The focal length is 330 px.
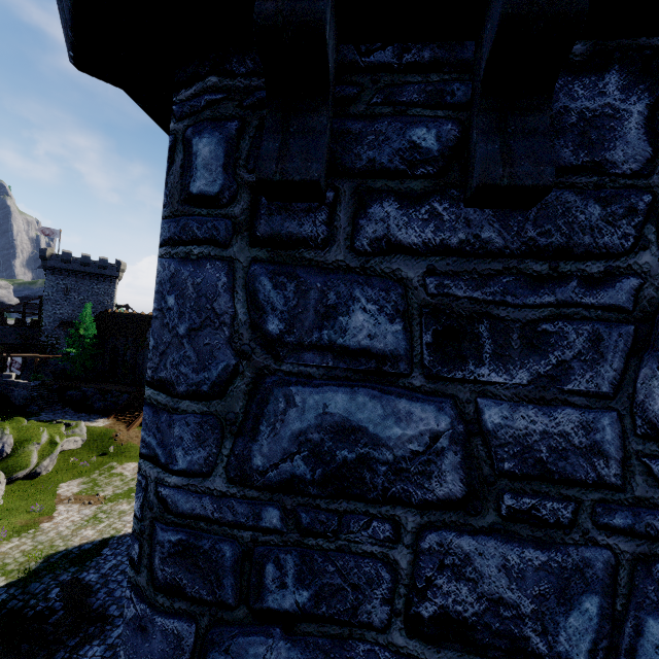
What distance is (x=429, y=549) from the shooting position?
158 cm

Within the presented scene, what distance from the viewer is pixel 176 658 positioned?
171 centimetres

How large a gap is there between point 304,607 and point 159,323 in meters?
1.66

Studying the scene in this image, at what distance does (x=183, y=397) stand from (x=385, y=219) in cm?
140

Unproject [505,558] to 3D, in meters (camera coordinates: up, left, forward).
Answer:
(-1.07, -0.82, 1.54)

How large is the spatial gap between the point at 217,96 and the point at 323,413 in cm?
179

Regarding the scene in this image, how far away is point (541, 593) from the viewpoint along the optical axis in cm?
151

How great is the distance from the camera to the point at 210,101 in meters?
1.79

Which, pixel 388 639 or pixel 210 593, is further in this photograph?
pixel 210 593

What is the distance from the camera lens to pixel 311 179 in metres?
1.51

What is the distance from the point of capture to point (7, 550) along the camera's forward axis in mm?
16500

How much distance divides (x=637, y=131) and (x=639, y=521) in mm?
1780

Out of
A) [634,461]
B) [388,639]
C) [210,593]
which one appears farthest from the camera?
[210,593]

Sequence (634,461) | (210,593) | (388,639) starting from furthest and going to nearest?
(210,593), (388,639), (634,461)

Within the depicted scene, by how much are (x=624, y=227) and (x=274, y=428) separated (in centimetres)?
192

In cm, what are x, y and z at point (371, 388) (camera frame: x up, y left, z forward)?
(-29, -21, 164)

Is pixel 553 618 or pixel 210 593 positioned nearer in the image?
pixel 553 618

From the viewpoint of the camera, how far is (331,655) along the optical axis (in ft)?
5.30

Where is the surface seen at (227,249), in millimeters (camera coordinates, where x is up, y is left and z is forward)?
(424, 545, 1752)

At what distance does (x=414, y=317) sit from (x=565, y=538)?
1215 millimetres

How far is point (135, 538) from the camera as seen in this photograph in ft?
6.12

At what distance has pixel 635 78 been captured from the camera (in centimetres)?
154
